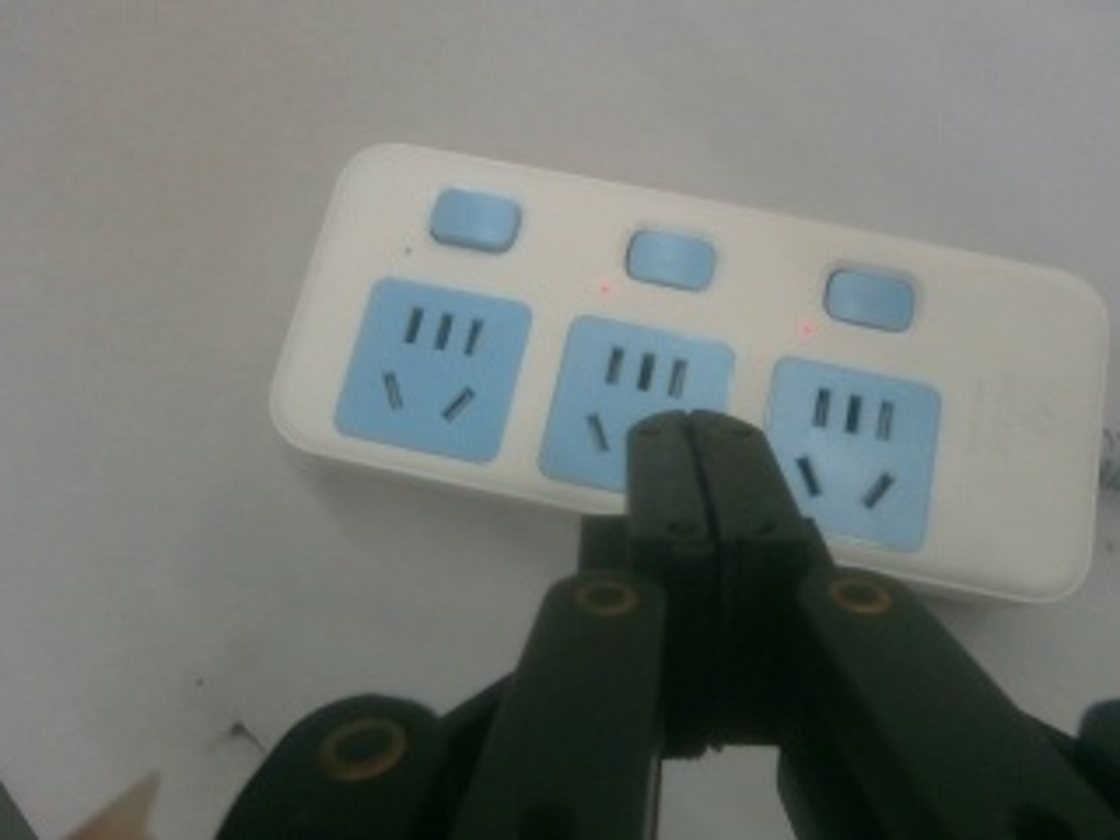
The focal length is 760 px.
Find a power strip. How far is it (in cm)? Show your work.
Position in the image: (537, 306)
Edge pixels: (304, 289), (1096, 450)
Size in pixels = √((1096 - 304)² + (450 - 289)²) = 808 px
Actual size ≈ 16.4 cm
Depth = focal length · actual size / size in pixels = 760 · 16.4 / 808 = 15.4 cm
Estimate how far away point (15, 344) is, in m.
0.185
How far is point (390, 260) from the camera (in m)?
0.159
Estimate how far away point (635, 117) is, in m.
0.199
